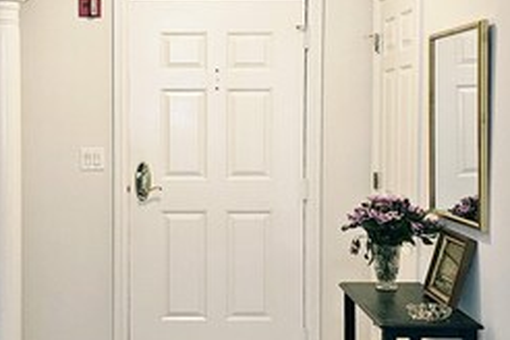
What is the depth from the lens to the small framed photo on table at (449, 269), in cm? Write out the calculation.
Edge pixels: (460, 233), (437, 303)
Physical size across the line of sight ≈ 27.3 cm
Size in the image = √((460 - 437)² + (303 - 233)²) = 74 px
Focal length ≈ 930 px
Distance = focal length · physical size / size in the image = 930 · 27.3 / 74 = 343.1 cm
